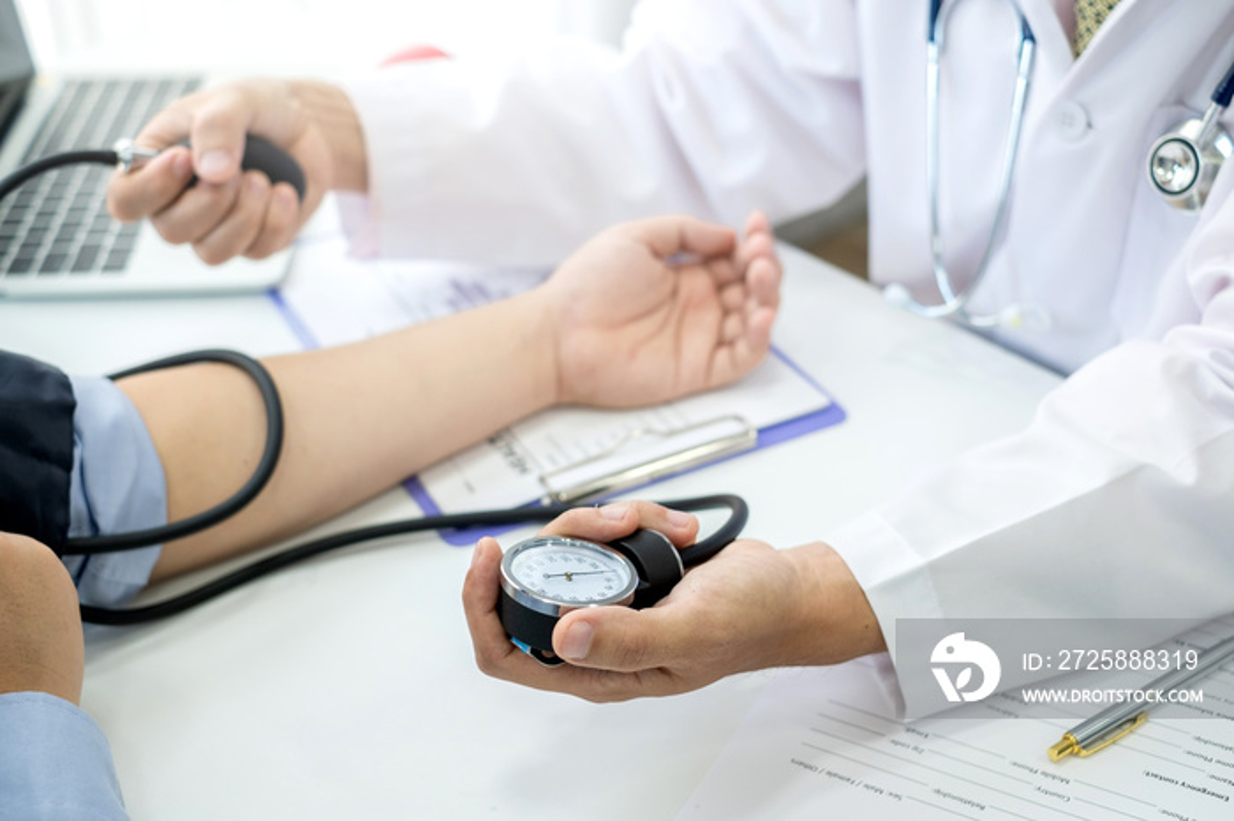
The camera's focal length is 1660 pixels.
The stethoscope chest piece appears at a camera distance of 82.2 cm.
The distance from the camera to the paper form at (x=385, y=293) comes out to 104.4 cm.
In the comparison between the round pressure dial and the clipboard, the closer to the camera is the round pressure dial.
